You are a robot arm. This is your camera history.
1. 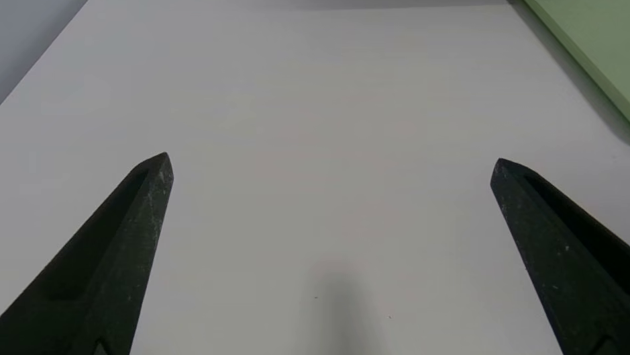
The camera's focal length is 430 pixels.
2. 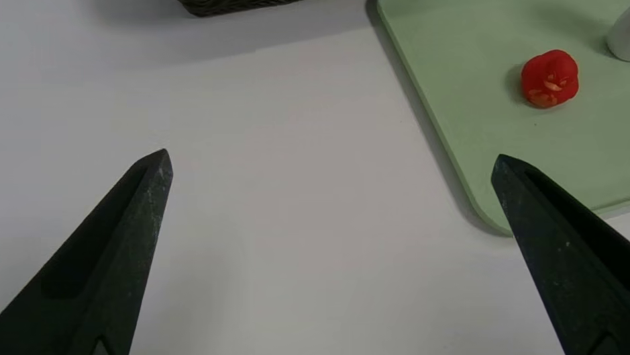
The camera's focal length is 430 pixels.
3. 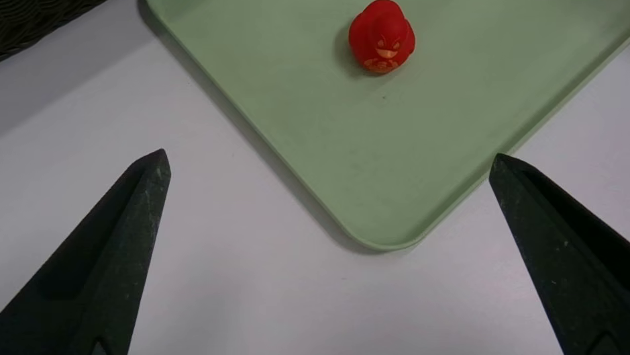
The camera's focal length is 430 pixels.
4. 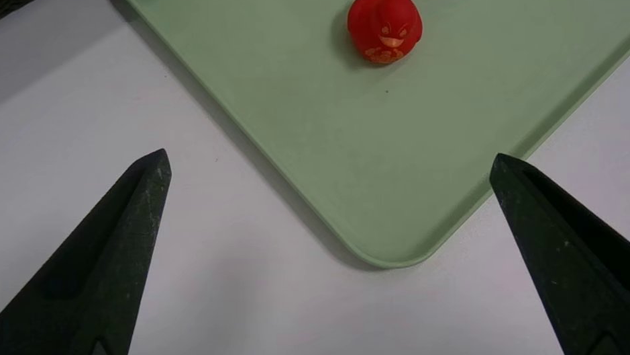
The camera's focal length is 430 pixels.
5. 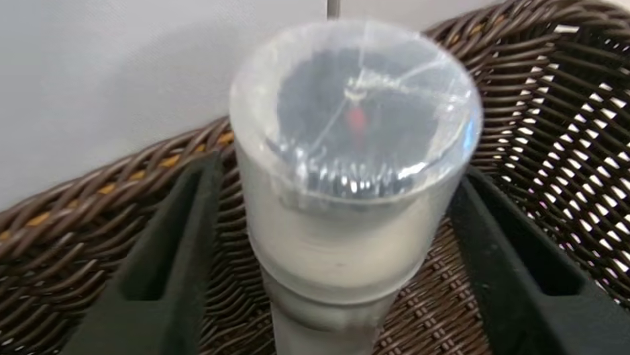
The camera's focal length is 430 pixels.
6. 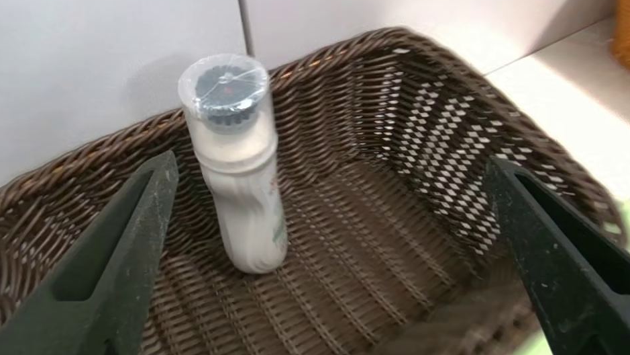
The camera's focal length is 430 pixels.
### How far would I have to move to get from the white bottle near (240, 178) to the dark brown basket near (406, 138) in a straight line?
0.158 m.

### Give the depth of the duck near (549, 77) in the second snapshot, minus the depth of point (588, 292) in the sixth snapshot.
0.269 m.

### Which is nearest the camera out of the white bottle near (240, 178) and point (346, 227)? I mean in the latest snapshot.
The white bottle near (240, 178).

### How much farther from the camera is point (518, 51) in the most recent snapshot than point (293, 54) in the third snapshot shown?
0.116 m.

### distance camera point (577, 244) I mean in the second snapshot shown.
0.089 m.

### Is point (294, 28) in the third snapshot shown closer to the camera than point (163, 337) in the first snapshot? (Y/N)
N.

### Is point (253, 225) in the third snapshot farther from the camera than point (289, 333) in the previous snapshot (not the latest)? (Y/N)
Y.

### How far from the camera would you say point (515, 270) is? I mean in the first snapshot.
0.204 m.

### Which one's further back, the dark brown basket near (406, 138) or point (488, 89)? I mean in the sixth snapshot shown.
The dark brown basket near (406, 138).

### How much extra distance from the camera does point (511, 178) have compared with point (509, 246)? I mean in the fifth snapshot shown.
0.136 m.

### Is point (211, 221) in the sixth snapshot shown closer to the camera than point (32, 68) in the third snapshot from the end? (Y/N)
N.

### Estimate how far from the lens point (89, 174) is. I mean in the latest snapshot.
0.242 m.

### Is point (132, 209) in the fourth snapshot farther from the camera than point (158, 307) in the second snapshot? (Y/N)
N.

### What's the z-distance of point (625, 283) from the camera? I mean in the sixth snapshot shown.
0.085 m.

